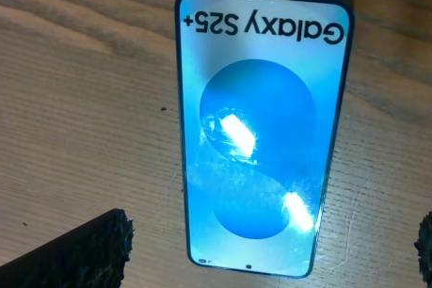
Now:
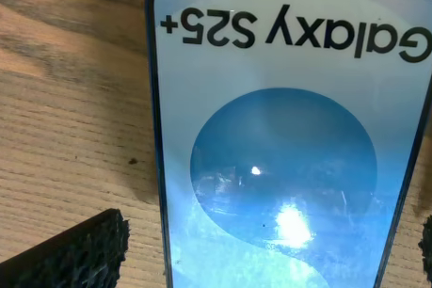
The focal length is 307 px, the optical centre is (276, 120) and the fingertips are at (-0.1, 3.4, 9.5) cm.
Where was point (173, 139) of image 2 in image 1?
[189, 94]
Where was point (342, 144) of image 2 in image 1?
[292, 96]
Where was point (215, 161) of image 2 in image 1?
[214, 107]
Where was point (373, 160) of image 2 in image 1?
[312, 107]
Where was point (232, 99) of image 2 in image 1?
[224, 66]
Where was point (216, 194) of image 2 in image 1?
[215, 129]
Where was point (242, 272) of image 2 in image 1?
[233, 185]
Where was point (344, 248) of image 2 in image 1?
[298, 169]
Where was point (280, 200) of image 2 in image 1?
[256, 134]
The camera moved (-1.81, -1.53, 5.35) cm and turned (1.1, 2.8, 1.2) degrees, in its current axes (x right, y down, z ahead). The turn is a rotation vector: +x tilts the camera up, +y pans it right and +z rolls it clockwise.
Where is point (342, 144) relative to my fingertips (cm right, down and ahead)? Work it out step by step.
Match in image 1: (292, 96)
Lens distortion: small
Corrected for the turn = (292, 96) rotated by (-1.1, -2.8, -1.2) degrees = (277, 102)
Disparity in x = 277 - 342 = -65 px
Pixels from centre = 277 - 276 = 1 px
Depth = (focal length × move right - pixels from centre × move ahead) / disparity = (307 × (-1.81) - 1 × 5.35) / (-65) = (-555.67 - 5.35) / (-65) = -561.02 / (-65) = 8.6 cm
Right of the camera = (x - centre x) × depth / focal length = (342 - 276) × 8.6 / 307 = 1.8 cm
Down from the camera = (y - centre y) × depth / focal length = (144 - 120) × 8.6 / 307 = 0.7 cm
From the fingertips = (right, down, depth) - fingertips = (1.8, 0.7, 8.6) - (-0.1, 3.4, 9.5) = (1.9, -2.7, -0.9) cm
If I closed now, would that point be between the fingertips? no
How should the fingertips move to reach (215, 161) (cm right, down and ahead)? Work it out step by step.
Match in image 1: (214, 107)
Lens distortion: small
Corrected for the turn = (214, 107) rotated by (-1.1, -2.8, -1.2) degrees = (198, 114)
Disparity in y = 114 - 161 = -47 px
Pixels from centre = 114 - 120 = -6 px
Depth = (focal length × move down - pixels from centre × move ahead) / disparity = (307 × (-1.53) - (-6) × 5.35) / (-47) = (-469.71 - (-32.1)) / (-47) = -437.61 / (-47) = 9.3 cm
Right of the camera = (x - centre x) × depth / focal length = (215 - 276) × 9.3 / 307 = -1.8 cm
Down from the camera = (y - centre y) × depth / focal length = (161 - 120) × 9.3 / 307 = 1.2 cm
From the fingertips = (right, down, depth) - fingertips = (-1.8, 1.2, 9.3) - (-0.1, 3.4, 9.5) = (-1.7, -2.2, -0.2) cm
If I closed now, would that point be between the fingertips? no
